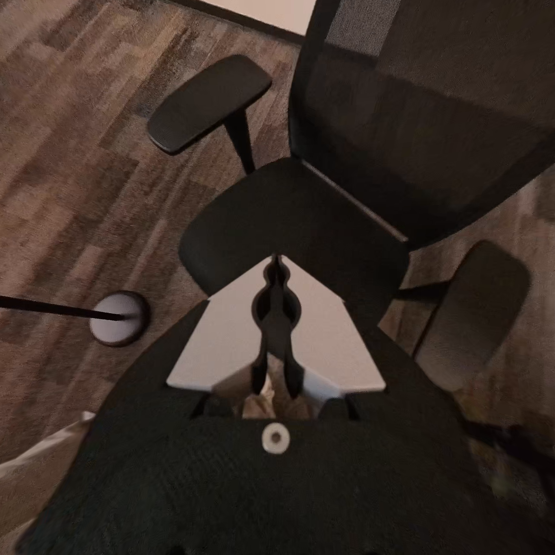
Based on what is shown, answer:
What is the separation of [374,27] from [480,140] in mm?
251

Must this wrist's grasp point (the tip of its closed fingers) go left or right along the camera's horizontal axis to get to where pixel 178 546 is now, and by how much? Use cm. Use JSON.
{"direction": "left", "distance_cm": 1.6}

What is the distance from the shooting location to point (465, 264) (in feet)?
1.136

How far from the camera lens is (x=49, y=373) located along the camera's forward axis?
3.156 ft

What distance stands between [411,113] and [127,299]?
1.148m

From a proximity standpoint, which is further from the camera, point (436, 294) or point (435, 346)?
point (436, 294)

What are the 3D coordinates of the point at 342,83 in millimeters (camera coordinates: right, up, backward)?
(126, 372, -447)

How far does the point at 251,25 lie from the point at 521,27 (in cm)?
184.4

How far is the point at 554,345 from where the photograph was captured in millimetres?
1108

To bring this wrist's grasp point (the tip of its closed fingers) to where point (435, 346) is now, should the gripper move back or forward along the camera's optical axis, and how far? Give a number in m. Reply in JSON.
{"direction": "forward", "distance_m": 0.161}

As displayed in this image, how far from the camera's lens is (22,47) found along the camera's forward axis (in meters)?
1.359

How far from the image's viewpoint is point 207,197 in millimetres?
1204

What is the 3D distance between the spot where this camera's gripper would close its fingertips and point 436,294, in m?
0.412

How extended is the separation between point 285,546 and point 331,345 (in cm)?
4.7

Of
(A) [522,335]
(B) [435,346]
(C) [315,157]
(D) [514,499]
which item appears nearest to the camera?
(B) [435,346]

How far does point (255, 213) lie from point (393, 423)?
0.597 m

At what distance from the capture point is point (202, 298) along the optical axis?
107.7 cm

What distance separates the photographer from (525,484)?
952mm

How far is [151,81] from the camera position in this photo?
136.3 centimetres

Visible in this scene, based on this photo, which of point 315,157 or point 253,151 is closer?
point 315,157

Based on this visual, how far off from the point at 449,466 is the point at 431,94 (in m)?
0.526

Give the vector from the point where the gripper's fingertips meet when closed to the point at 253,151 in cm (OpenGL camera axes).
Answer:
(-13.6, 68.5, -114.1)

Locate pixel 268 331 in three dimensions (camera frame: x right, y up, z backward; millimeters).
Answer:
(-22, -128, -551)

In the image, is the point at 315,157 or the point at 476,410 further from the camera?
the point at 476,410

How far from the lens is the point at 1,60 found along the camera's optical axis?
132.5 cm

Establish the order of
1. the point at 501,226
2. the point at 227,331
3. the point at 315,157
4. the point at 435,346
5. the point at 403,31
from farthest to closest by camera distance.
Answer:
the point at 501,226 > the point at 315,157 > the point at 403,31 > the point at 435,346 > the point at 227,331

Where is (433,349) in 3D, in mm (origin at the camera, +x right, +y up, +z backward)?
(210, -97, -312)
